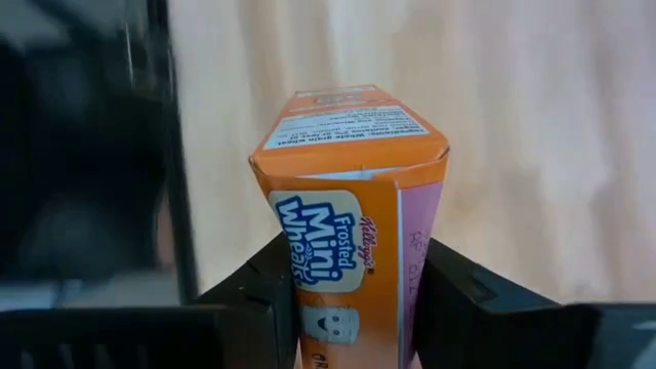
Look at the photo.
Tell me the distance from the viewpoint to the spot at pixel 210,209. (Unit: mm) 281 mm
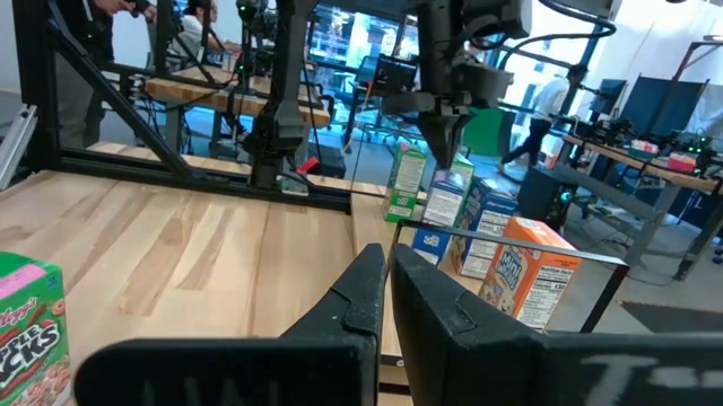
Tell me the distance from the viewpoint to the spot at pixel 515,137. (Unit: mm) 4638 mm
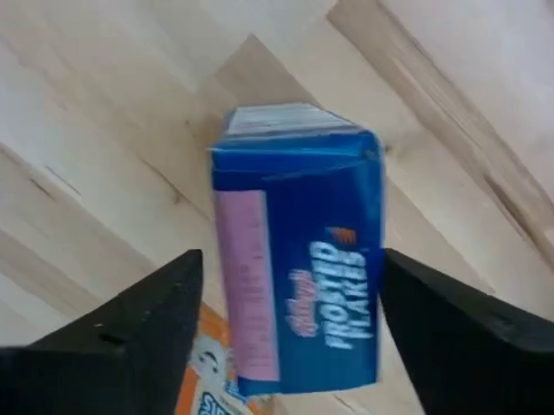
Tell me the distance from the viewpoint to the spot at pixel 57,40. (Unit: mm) 187 mm
